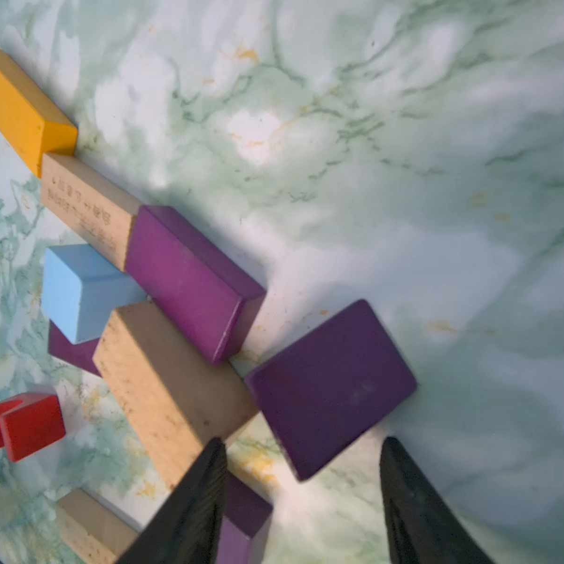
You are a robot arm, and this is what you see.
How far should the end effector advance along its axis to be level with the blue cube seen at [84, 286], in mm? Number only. 45
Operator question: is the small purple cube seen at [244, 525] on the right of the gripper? nope
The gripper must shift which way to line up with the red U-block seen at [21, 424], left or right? left
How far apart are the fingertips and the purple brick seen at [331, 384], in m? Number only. 0.026
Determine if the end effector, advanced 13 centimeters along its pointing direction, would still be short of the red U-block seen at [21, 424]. nope
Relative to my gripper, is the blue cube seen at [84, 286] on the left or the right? left
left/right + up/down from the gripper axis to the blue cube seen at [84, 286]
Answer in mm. 84 left, then 29 up
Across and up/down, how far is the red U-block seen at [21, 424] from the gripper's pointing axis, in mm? 172 left, then 77 down
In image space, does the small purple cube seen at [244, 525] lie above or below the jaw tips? below
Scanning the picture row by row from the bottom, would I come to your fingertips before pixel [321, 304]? yep
